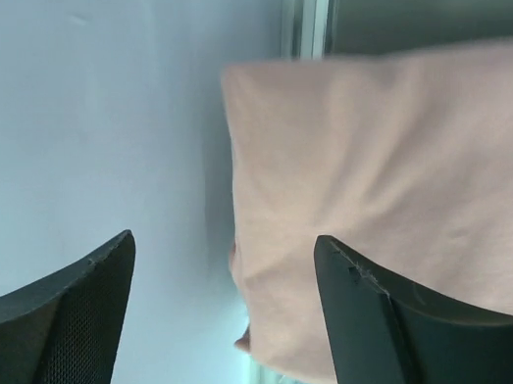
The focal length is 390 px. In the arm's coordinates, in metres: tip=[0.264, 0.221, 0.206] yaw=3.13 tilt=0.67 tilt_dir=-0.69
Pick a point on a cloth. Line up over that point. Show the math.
Cloth: pixel (409, 156)
Where the gripper would land: (307, 168)
Gap right in the picture: about 0.049 m
Gap up in the picture: about 0.017 m
Picture right, in the arm's axes = (cos(yaw), sin(yaw)) = (cos(3.13), sin(3.13)) = (-1.000, 0.012)
Picture up, in the arm's axes = (-sin(yaw), cos(yaw)) = (-0.012, -1.000)
Move = gap right * picture right + gap up * picture up = 0.049 * (-1.000, 0.012) + 0.017 * (-0.012, -1.000) = (-0.049, -0.016) m
Goal = tip + move = (0.264, 0.221) + (-0.049, -0.016) = (0.215, 0.205) m
Distance to move = sqrt((-0.049)^2 + (-0.016)^2) = 0.052 m
Lined up to begin with (within 0.02 m)? 0.052 >= 0.02, so no
